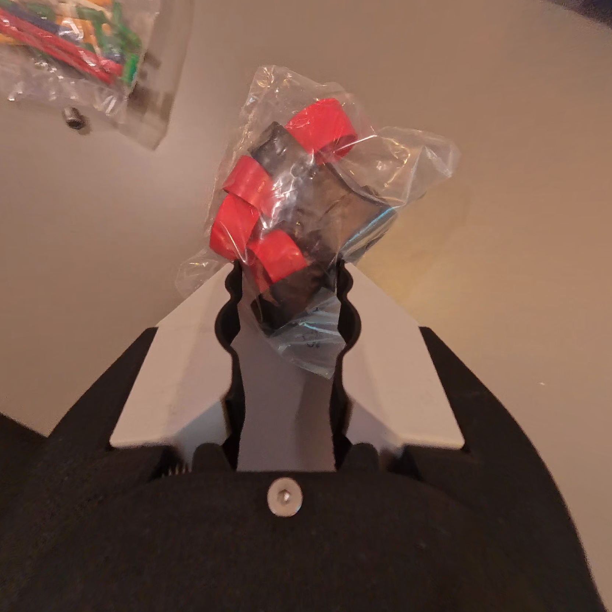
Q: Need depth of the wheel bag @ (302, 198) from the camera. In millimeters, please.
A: Close to 129 mm.
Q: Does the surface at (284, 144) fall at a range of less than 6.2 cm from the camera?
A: Nope.
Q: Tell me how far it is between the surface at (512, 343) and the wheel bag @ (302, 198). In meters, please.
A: Roughly 0.134 m.
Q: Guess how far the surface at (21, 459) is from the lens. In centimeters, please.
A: Approximately 18.0 cm.
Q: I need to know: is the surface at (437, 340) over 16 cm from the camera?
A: Nope.
